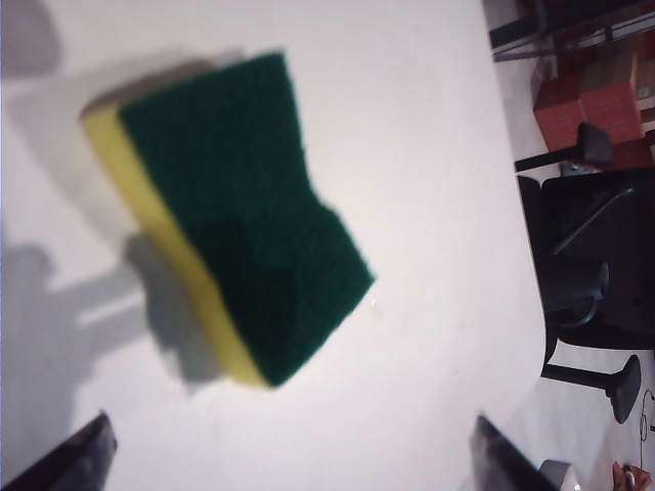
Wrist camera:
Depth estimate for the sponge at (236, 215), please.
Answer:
158 millimeters
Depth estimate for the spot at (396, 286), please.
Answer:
271 millimeters
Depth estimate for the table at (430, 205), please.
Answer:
305 millimeters
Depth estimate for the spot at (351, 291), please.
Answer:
192 millimeters
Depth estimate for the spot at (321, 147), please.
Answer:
230 millimeters
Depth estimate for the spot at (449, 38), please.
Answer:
341 millimeters
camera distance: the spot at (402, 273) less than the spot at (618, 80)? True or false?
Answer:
true
